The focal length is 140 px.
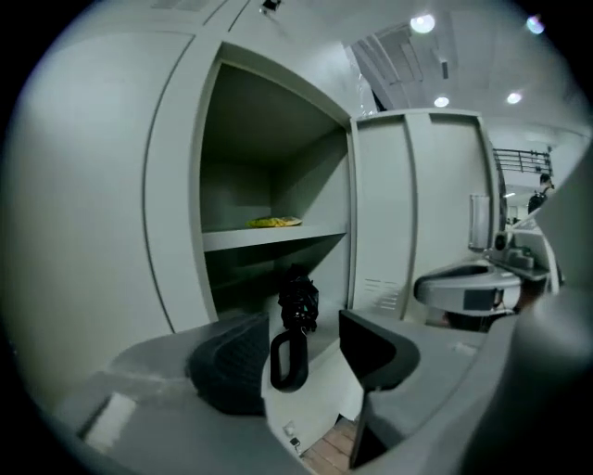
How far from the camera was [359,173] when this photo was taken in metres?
0.239

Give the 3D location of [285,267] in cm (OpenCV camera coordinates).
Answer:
(-4.4, 10.3, 48.4)

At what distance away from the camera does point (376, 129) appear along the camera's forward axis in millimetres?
204

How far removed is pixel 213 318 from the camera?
0.382ft

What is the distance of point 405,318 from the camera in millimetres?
203

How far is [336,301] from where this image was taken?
1.055 feet

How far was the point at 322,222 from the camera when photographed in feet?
1.110

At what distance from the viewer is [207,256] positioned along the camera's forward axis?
39.8 cm

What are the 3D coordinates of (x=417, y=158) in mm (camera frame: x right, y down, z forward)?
(194, -131, 168)

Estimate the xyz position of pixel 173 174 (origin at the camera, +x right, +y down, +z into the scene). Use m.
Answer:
(-0.084, -0.043, 0.071)

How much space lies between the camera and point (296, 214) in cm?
41.6

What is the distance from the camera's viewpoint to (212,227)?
0.421 metres
